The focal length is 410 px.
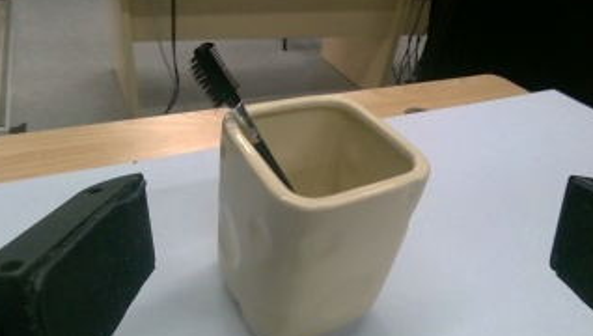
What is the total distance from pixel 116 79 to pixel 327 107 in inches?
75.48

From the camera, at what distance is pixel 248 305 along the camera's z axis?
208 millimetres

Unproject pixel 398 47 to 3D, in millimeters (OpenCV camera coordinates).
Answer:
(485, -573, 1928)

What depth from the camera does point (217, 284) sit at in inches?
9.65

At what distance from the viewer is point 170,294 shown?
236 millimetres

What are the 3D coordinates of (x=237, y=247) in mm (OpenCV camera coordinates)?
(-29, 39, 200)

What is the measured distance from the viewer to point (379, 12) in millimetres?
1792

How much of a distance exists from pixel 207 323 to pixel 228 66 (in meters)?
2.07

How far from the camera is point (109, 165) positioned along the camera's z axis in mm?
356

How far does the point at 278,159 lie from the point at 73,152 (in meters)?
0.23

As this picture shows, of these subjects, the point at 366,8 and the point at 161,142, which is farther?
the point at 366,8

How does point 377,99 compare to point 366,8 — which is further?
point 366,8

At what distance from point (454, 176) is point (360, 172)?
0.18m

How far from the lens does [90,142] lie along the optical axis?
0.38 meters

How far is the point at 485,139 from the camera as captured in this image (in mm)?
445

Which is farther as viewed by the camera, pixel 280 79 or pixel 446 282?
pixel 280 79

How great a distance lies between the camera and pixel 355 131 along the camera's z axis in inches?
8.87
